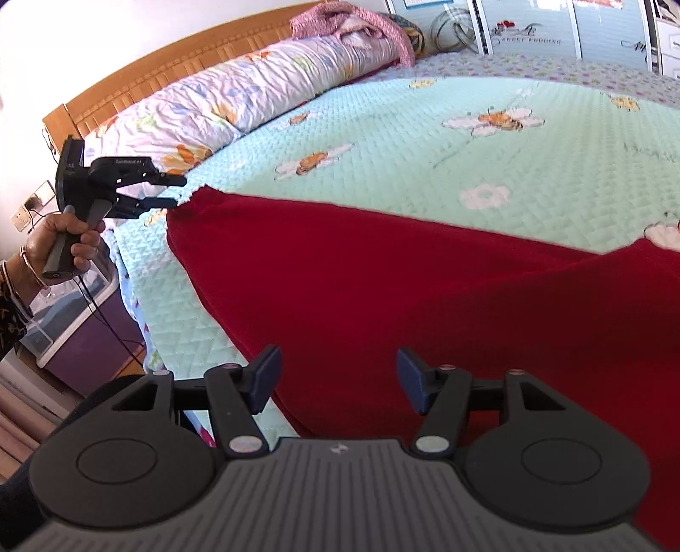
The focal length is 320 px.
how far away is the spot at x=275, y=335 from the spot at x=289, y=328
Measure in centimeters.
1.2
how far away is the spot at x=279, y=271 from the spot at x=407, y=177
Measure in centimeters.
18.7
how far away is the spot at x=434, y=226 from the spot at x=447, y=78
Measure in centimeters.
74.8
